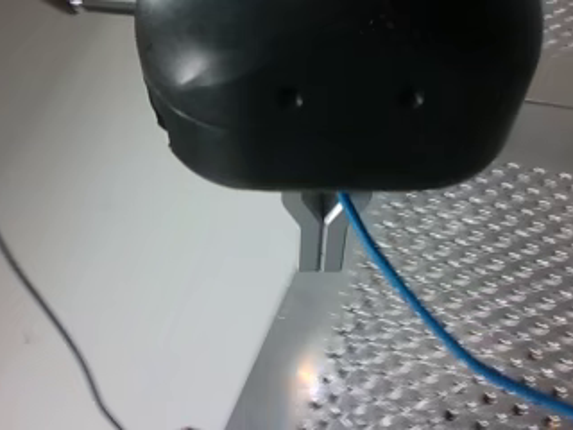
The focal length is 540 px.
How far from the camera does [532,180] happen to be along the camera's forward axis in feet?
1.462

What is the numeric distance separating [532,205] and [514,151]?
0.054 m

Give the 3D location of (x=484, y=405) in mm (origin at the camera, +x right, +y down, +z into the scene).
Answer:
(135, 131, 372)

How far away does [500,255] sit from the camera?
0.422 meters

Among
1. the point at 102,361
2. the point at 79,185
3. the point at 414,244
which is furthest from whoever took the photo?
the point at 79,185

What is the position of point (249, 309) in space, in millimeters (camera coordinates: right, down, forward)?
(-32, 81, 466)

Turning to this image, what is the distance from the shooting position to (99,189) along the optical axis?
0.594 meters

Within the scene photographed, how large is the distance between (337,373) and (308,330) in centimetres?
4.2

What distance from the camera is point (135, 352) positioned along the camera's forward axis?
0.478 meters

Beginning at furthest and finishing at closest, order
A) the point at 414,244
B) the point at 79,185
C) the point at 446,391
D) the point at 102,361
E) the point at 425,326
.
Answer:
the point at 79,185, the point at 102,361, the point at 414,244, the point at 425,326, the point at 446,391

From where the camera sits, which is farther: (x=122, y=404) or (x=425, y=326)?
(x=122, y=404)

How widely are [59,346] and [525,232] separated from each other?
419 millimetres

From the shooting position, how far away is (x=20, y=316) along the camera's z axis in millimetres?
534

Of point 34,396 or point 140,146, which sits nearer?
point 34,396

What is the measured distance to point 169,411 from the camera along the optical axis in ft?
1.442

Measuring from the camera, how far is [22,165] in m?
0.647

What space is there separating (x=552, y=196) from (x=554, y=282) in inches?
2.84

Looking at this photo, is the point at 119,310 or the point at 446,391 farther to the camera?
the point at 119,310

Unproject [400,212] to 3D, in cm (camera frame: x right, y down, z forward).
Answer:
(9.7, -0.2, 46.5)

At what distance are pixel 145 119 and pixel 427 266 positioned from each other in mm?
372

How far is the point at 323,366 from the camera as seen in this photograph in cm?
41.8

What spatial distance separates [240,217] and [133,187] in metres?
0.138

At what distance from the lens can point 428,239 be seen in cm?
44.5
